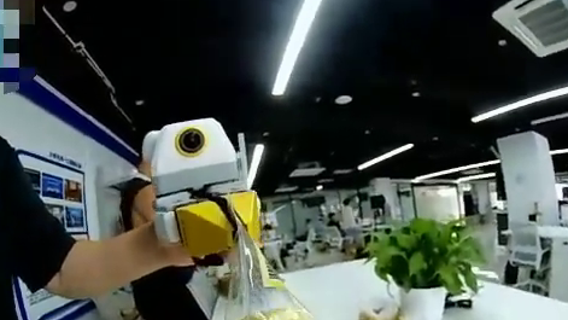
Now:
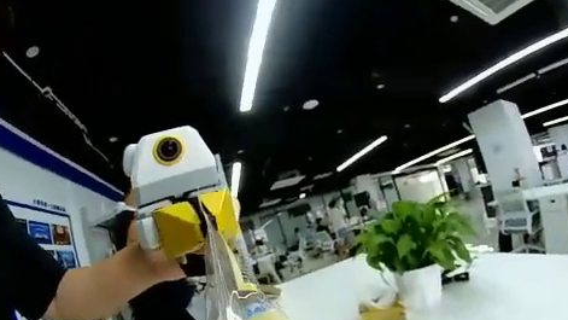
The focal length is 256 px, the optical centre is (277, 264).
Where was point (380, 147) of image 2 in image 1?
[404, 154]
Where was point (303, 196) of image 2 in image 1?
[320, 188]
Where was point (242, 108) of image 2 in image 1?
[275, 91]
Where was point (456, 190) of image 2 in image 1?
[472, 210]
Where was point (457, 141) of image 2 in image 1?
[482, 163]
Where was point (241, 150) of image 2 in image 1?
[267, 132]
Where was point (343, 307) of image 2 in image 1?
[343, 311]
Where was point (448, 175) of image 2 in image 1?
[466, 194]
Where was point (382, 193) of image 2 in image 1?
[399, 200]
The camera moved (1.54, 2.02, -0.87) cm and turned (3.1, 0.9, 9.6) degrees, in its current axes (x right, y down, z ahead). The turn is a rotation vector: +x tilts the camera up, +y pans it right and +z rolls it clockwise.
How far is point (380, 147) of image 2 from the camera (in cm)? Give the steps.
Same point in image 1: (404, 154)
Lens distortion: too large to triangulate
Depth ≈ 498.1 cm
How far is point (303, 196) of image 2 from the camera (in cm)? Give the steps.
Same point in image 1: (320, 188)
Lens distortion: small
Without the rotation = (320, 188) rotated by (-3.1, -0.9, -9.6) degrees = (303, 197)
Parallax in y = 197 - 196 = 1 px, too small to triangulate
Depth ≈ 568.9 cm
